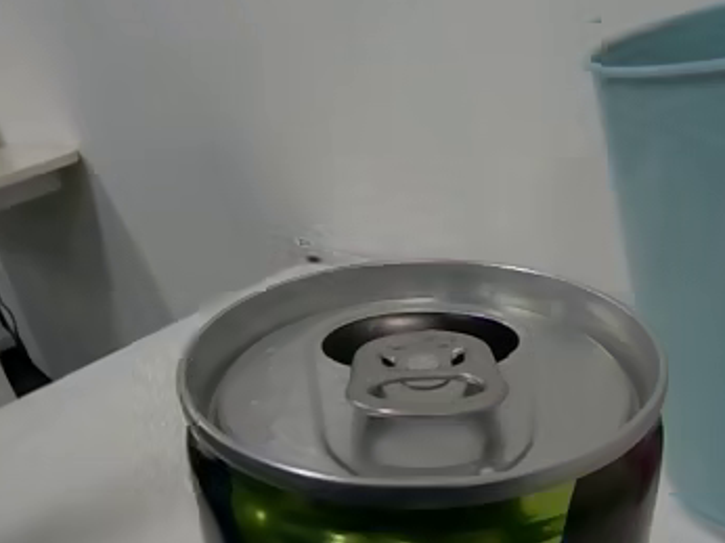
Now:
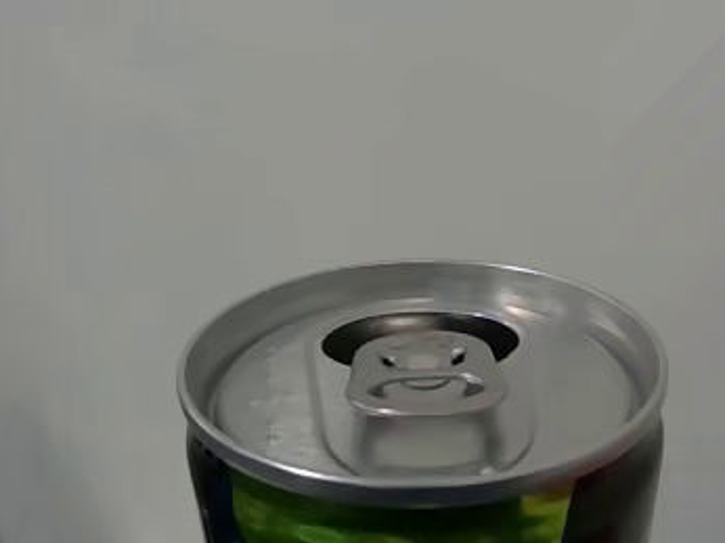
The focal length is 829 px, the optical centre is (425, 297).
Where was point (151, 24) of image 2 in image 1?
out of view
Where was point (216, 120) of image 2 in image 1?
out of view
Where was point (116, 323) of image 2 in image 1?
out of view
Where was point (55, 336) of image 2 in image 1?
[232, 15]
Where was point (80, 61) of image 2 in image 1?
out of view
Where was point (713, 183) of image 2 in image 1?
out of view
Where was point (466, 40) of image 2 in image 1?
out of view
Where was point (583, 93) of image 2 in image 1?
out of view
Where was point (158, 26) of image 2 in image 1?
out of view
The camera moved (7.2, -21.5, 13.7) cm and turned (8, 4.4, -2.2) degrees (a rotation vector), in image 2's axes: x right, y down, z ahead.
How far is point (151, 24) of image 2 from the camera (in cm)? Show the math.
In image 1: out of view, so can't triangulate
Depth by eye ≈ 44.0 cm
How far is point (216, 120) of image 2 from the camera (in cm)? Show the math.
In image 1: out of view, so can't triangulate
Depth by eye ≈ 42.0 cm
